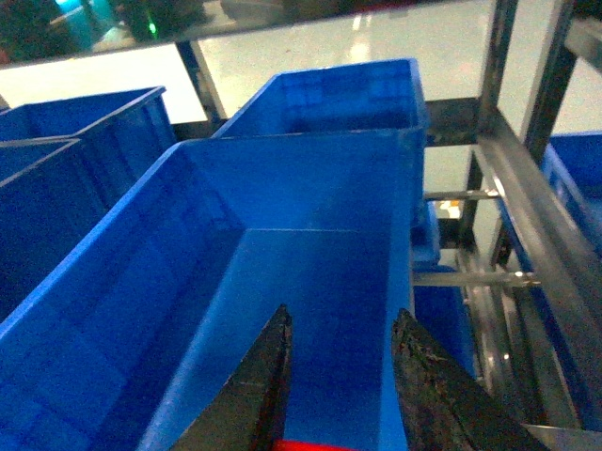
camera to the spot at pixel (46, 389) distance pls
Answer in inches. 13.1 inches
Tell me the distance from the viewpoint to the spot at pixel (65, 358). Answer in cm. 35.2 centimeters
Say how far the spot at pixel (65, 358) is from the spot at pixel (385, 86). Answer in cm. 79.8 centimeters
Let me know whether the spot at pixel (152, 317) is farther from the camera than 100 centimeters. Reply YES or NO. NO
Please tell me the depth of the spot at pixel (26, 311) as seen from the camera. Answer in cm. 31.9 centimeters
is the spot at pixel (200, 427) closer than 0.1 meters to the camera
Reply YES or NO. YES
